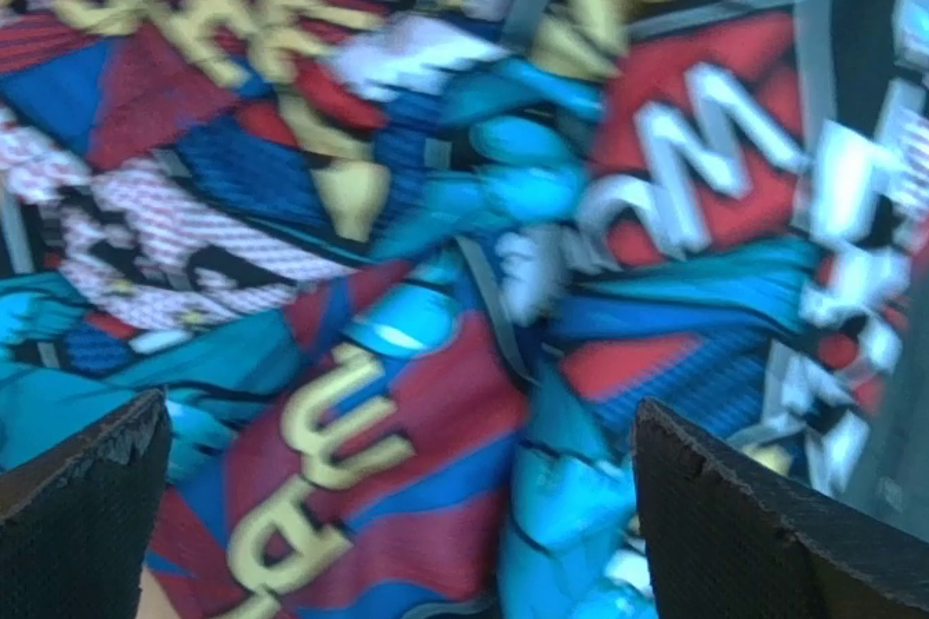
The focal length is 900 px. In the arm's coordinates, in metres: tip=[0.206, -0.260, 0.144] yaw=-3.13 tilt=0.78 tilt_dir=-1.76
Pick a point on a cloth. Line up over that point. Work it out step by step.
Cloth: at (480, 109)
Where the gripper would land: (331, 333)
Offset right in the image ≈ 0.038 m
Offset up in the image ≈ 0.061 m
Image right, in the arm's axes = (cos(yaw), sin(yaw)) = (cos(-3.13), sin(-3.13)) = (-1.000, -0.012)
Image up, in the arm's axes = (-sin(yaw), cos(yaw)) = (0.012, -1.000)
Move = offset right × image right + offset up × image up = 0.038 × (-1.000, -0.012) + 0.061 × (0.012, -1.000) = (-0.037, -0.061) m
New position = tip + move = (0.206, -0.260) + (-0.037, -0.061) = (0.169, -0.321) m
Distance to move = √((-0.037)² + (-0.061)²) = 0.071 m
Already lined up (within 0.02 m)? 0.071 ≥ 0.02, so no
